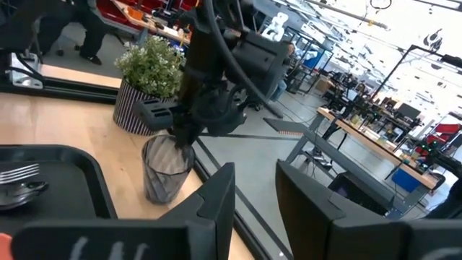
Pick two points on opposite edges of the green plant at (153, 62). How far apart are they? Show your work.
Real size ≈ 13.6 cm
Edge pixels: (139, 89), (166, 40)
Size in pixels = √((166 − 139)² + (89 − 40)²) = 56 px
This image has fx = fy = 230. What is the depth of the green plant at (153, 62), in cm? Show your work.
Depth = focal length × real size / size in pixels = 230 × 13.6 / 56 = 55.9 cm
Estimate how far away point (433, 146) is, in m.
2.314
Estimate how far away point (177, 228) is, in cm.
3.4
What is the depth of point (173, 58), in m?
0.543
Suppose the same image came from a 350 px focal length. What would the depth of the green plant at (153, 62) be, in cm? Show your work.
Depth = focal length × real size / size in pixels = 350 × 13.6 / 56 = 85.0 cm
